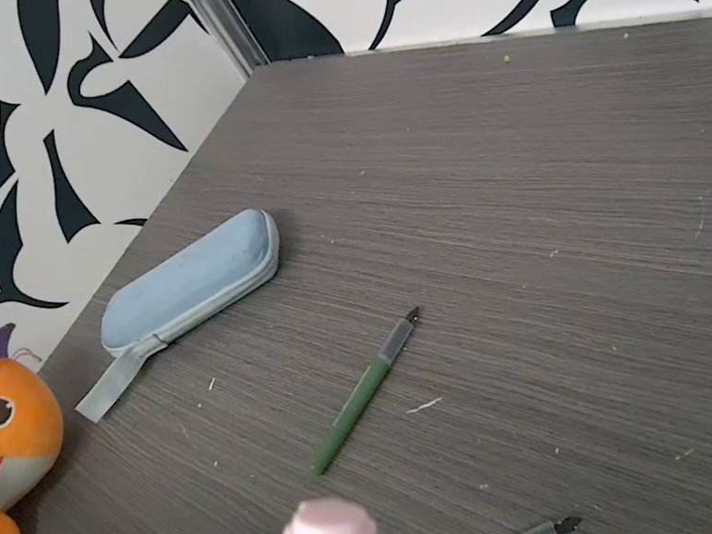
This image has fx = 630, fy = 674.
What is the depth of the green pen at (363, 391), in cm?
39.5
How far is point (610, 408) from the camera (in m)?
0.328
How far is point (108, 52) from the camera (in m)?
0.722
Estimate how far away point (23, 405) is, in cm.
50.0
